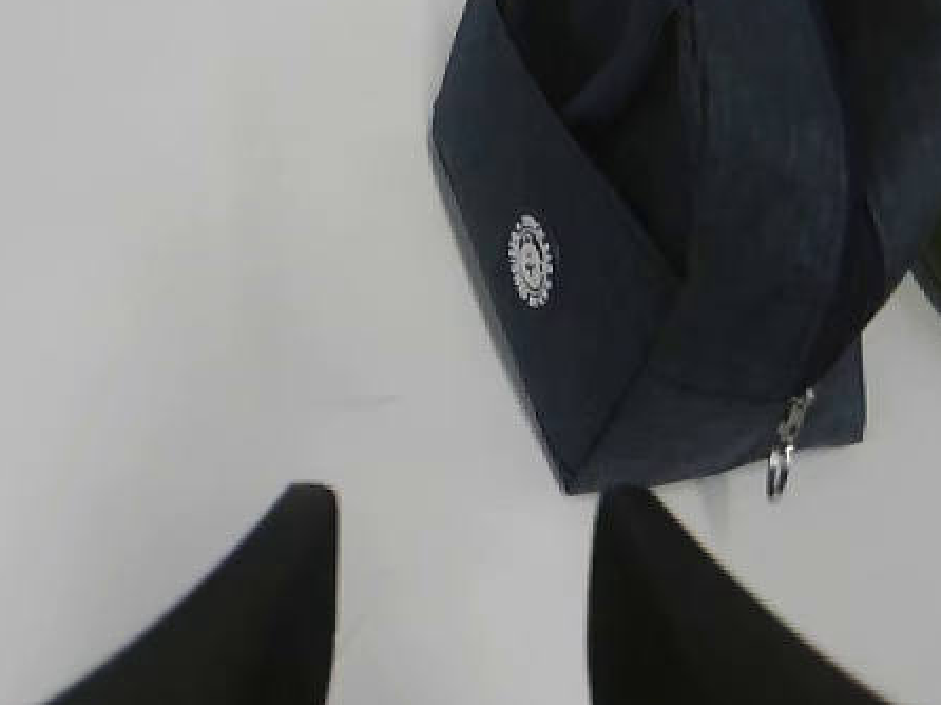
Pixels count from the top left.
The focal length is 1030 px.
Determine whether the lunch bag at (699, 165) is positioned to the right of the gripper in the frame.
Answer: Yes.
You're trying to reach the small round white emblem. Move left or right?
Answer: Right.
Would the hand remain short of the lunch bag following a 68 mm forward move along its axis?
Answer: Yes.
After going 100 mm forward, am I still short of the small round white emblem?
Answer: Yes.
